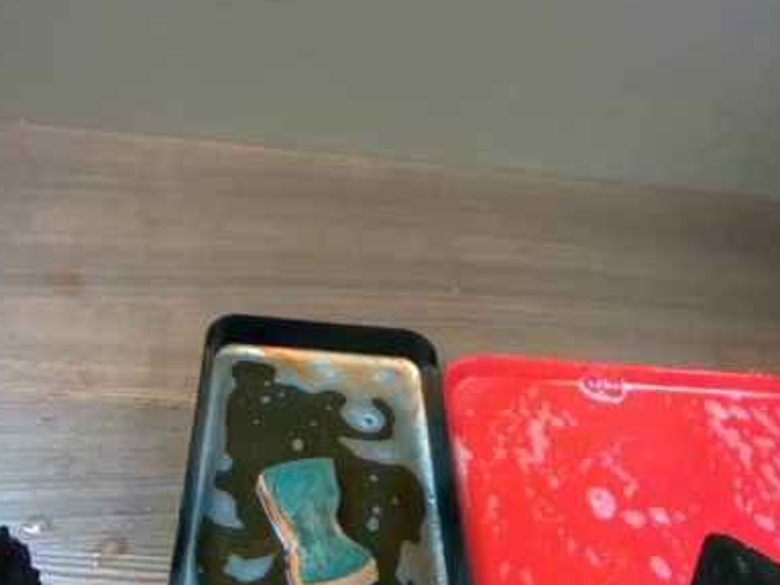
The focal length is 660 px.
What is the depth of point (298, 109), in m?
0.74
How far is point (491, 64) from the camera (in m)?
0.72
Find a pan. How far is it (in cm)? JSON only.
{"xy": [404, 402], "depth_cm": 54.2}
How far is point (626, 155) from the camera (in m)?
0.83
